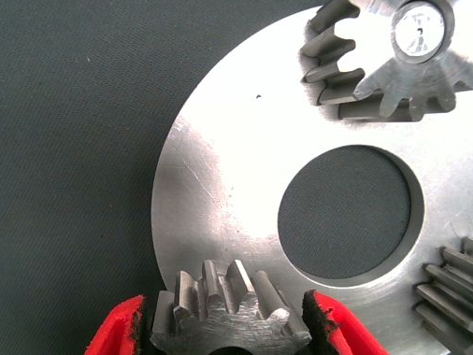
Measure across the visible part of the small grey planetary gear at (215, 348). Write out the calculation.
True size ~ 3.3 cm
Opposite edges: (159, 348), (304, 348)
Size in the image = 304 - 159 = 145 px
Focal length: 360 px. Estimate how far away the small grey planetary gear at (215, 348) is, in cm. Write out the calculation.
Distance = focal length * true size / size in the image = 360 * 3.3 / 145 = 8.2 cm
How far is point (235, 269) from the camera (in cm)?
9.1
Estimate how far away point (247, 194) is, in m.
0.118
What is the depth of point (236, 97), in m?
0.109
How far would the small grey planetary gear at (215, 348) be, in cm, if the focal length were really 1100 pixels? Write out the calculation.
Distance = focal length * true size / size in the image = 1100 * 3.3 / 145 = 25.0 cm
